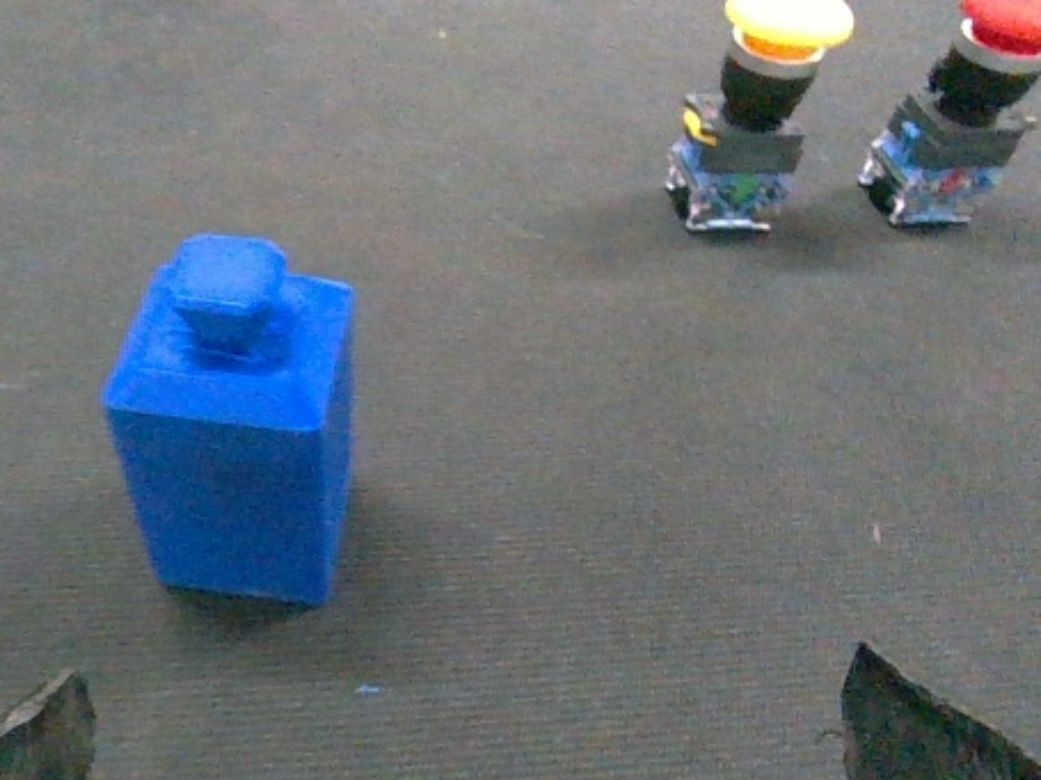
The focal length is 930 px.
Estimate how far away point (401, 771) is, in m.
0.212
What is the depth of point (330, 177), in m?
0.360
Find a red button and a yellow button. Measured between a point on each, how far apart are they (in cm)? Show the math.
Red button: at (1019, 14), depth ≈ 29.7 cm
Yellow button: at (785, 19), depth ≈ 28.9 cm
Offset in the image plane ≈ 7.8 cm
Depth offset = 29.7 - 28.9 = 0.8 cm
Straight-line distance = √(offset in the image plane² + depth offset²) = √(7.8² + 0.8²) = 7.8 cm
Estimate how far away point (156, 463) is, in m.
0.198
